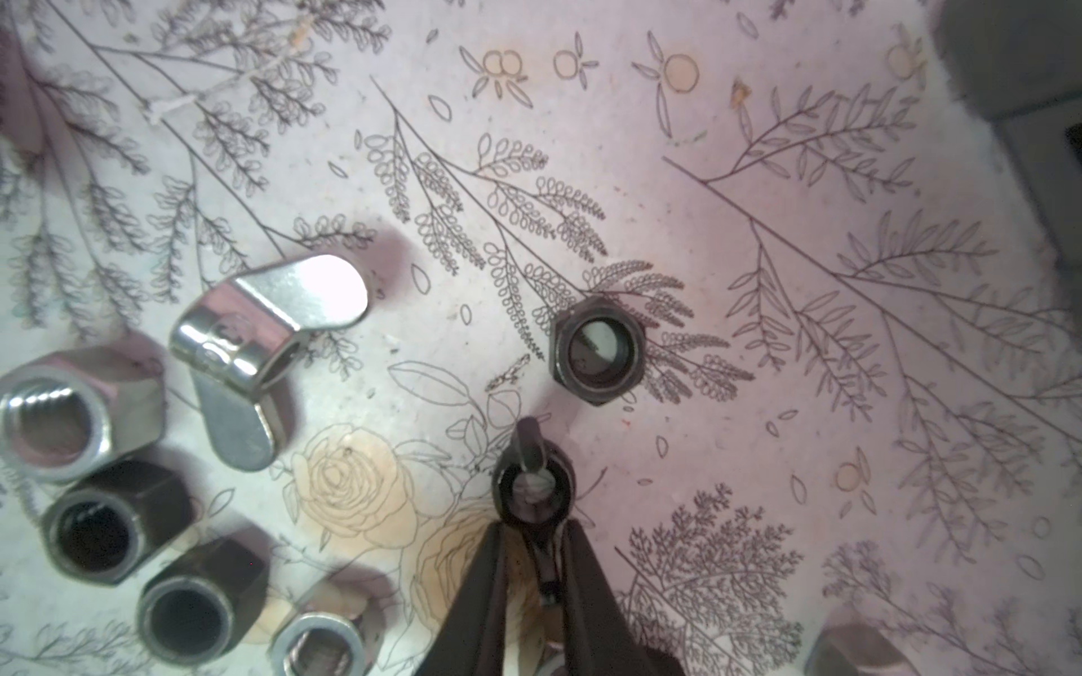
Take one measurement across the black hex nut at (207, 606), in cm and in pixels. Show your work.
True size ≈ 2.2 cm
Edge pixels: (172, 563), (237, 643)
Size in pixels = √((237 - 172)² + (643 - 563)²) = 103 px
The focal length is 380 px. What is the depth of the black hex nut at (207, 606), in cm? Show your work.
Distance = focal length · true size / size in pixels = 380 · 2.2 / 103 = 8.1 cm
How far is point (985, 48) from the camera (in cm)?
8.7
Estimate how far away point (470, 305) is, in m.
0.093
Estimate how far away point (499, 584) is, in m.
0.075
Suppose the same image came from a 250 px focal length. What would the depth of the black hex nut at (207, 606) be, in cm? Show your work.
Distance = focal length · true size / size in pixels = 250 · 2.2 / 103 = 5.3 cm
